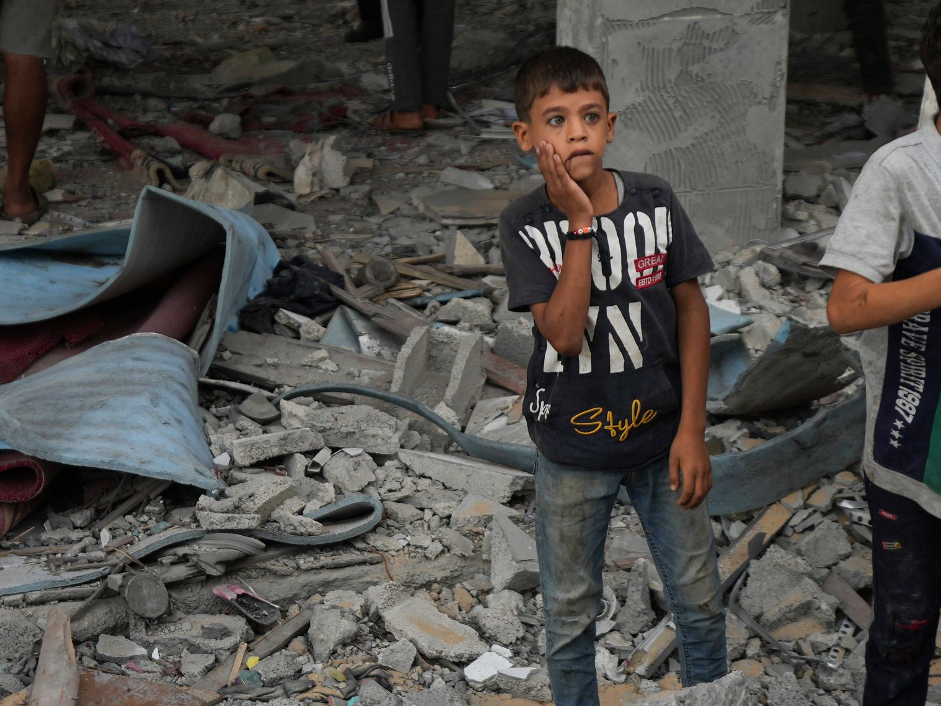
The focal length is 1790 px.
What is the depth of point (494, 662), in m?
3.750
